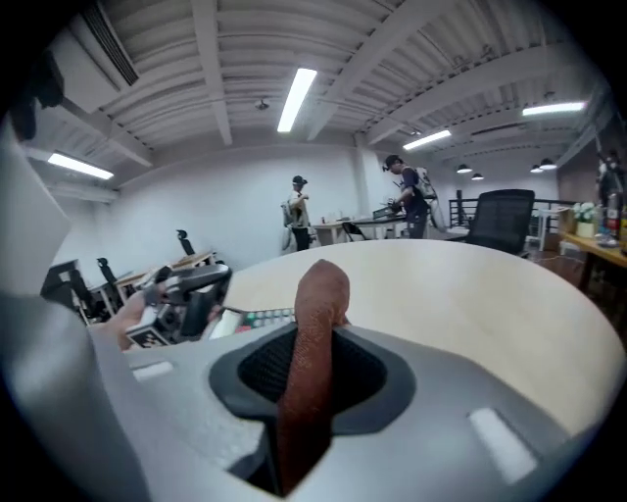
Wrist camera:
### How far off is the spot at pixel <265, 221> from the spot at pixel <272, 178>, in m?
0.943 metres

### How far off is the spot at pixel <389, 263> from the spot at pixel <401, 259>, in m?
0.049 metres

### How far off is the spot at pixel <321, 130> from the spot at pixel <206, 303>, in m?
4.229 metres

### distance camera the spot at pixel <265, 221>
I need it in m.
3.050 metres

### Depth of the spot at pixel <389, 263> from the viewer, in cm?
42.5 centimetres

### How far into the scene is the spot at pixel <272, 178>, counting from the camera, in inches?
117.2 inches

